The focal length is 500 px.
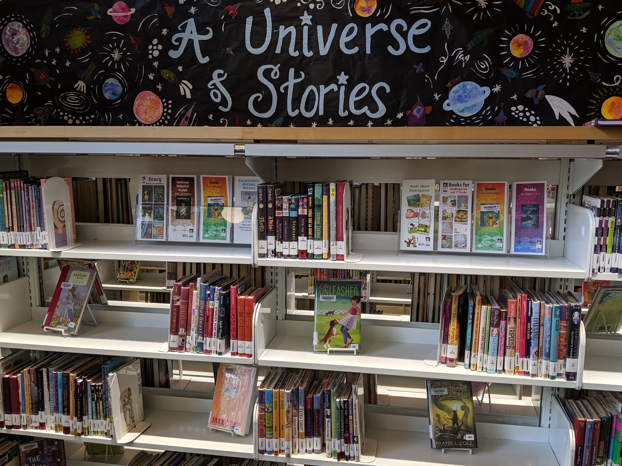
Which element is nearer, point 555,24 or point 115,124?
point 555,24

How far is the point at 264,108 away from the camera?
8.18ft

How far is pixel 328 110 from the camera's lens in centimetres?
245

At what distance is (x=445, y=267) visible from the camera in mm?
2052

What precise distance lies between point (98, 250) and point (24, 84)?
3.56 ft

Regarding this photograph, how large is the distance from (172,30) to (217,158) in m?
0.68

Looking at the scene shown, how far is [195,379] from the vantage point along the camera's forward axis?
272 cm

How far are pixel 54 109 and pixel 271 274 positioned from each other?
148 cm

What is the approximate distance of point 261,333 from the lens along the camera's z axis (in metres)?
2.26

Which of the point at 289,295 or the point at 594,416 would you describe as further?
the point at 289,295

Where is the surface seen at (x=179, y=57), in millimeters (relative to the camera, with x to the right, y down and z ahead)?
(-662, -883, 2536)

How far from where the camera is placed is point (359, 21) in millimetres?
2349

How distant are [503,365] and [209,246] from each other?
4.75 ft

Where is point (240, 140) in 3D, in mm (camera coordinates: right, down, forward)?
(-297, -388, 2105)

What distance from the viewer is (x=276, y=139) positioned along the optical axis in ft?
6.69

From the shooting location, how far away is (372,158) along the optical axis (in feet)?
7.95

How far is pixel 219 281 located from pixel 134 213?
1.99ft

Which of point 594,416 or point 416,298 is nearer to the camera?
point 594,416

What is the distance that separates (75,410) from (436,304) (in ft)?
6.00

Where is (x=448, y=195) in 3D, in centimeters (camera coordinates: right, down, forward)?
(62, -17, 228)

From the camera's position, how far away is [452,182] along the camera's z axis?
2288 millimetres
